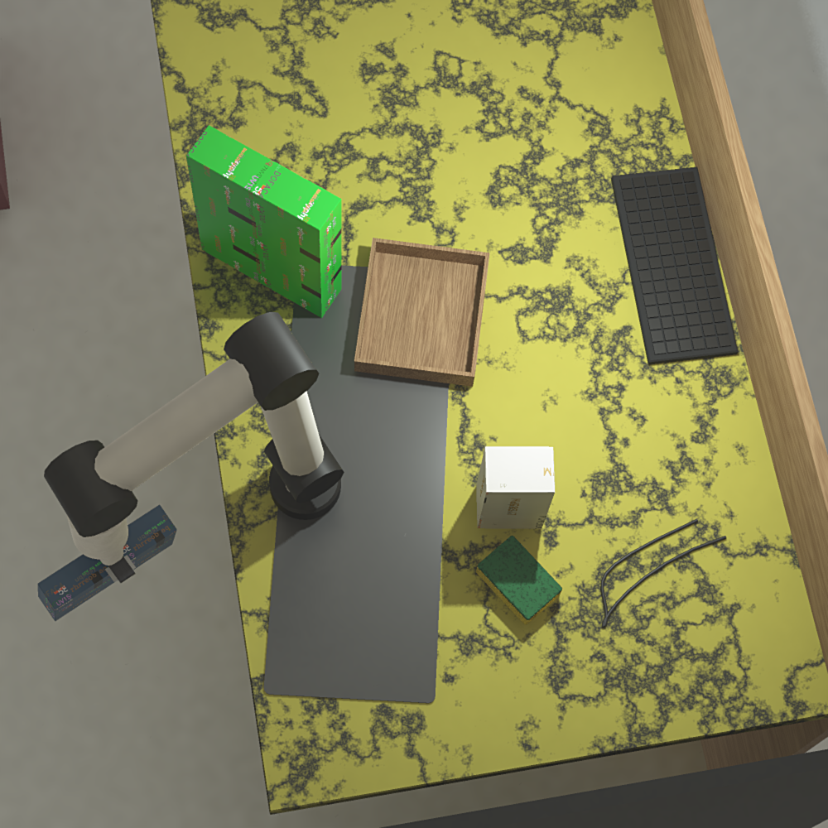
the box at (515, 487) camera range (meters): 2.3
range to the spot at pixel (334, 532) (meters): 2.4
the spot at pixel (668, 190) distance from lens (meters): 2.6
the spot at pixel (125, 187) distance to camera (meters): 3.5
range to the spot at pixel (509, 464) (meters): 2.3
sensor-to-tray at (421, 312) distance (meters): 2.5
